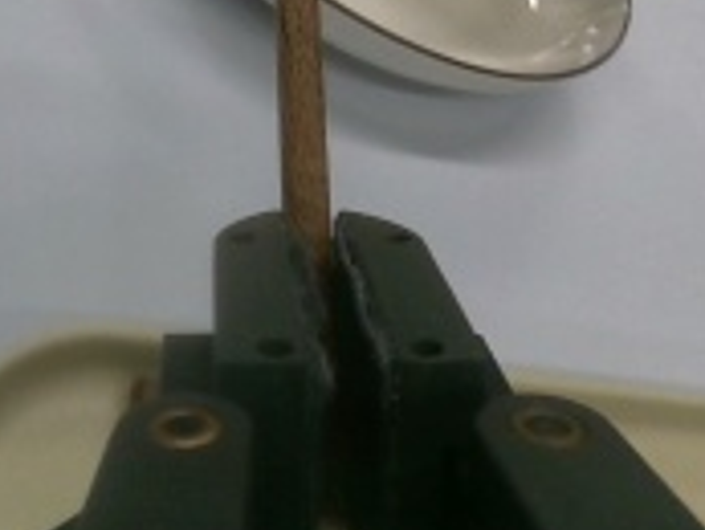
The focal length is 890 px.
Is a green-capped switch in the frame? nope
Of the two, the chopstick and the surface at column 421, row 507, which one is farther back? the chopstick
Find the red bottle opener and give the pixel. not in frame
